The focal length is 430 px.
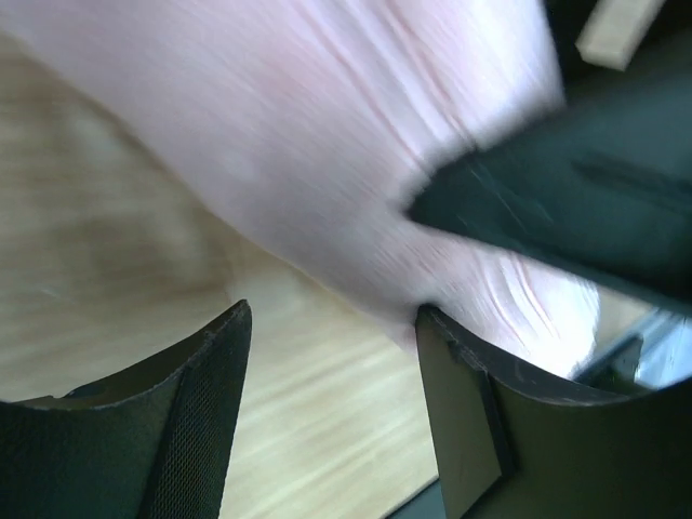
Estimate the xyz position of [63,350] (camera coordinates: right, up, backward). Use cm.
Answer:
(-8.5, -2.7, -12.6)

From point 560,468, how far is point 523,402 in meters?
0.011

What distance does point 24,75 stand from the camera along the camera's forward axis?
104mm

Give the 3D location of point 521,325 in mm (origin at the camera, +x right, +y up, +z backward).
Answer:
(61, -22, -148)

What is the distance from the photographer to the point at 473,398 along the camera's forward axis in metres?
0.090

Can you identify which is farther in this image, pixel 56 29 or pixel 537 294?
pixel 537 294

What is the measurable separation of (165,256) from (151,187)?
0.023 meters

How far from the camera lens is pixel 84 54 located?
109 millimetres

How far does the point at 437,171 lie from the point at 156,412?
0.234 ft

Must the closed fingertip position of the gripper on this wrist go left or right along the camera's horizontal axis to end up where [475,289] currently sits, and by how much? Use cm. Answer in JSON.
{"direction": "right", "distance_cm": 4.6}

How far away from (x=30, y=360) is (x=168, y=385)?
72 mm

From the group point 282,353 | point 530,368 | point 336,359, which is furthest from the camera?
point 336,359

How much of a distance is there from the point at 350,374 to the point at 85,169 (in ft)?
0.471

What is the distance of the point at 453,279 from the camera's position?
141 mm

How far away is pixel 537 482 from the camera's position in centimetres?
6.5

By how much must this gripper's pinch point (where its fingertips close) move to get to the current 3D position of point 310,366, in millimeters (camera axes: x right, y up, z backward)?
(-13, -29, -42)

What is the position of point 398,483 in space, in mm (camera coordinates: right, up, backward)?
(32, -139, -264)

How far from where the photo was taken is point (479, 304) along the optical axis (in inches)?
5.64

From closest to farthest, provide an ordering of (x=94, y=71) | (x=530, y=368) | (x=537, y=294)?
(x=530, y=368)
(x=94, y=71)
(x=537, y=294)

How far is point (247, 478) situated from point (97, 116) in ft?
0.505

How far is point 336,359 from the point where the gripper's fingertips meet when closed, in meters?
0.057

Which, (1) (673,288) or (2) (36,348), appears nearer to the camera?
(1) (673,288)

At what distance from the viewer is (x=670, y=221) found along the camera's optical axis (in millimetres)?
92

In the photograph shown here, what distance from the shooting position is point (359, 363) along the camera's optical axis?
210 millimetres

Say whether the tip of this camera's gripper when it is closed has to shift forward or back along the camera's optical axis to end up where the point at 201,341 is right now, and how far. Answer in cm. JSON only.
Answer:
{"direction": "back", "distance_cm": 4.2}

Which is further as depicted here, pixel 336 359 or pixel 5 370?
pixel 336 359

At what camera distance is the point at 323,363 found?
0.195 m
